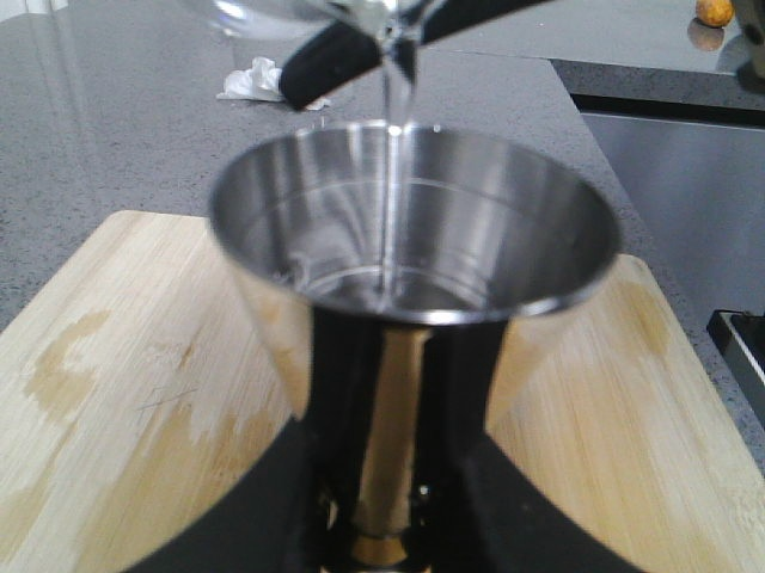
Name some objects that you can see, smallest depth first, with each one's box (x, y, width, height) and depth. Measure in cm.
1. wooden cutting board: [0, 211, 765, 362]; 21.0 cm
2. white crumpled tissue: [216, 56, 115, 55]; 49.2 cm

